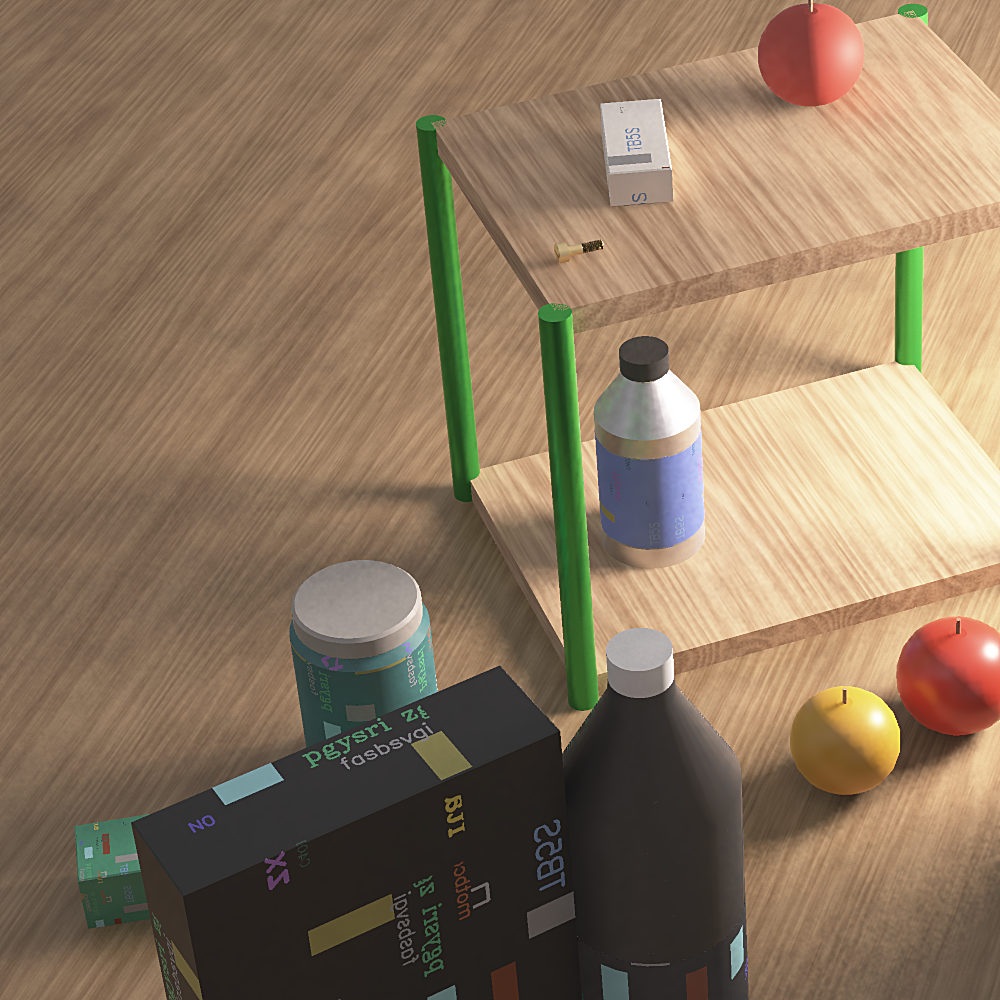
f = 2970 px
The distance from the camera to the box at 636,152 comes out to 1.7m.
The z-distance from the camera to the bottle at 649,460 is 1.8m.
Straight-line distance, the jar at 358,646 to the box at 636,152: 0.3m.
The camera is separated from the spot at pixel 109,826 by 1.7m.
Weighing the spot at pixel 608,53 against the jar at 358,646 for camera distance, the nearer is the jar at 358,646.
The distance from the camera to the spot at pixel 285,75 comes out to 2.4m.
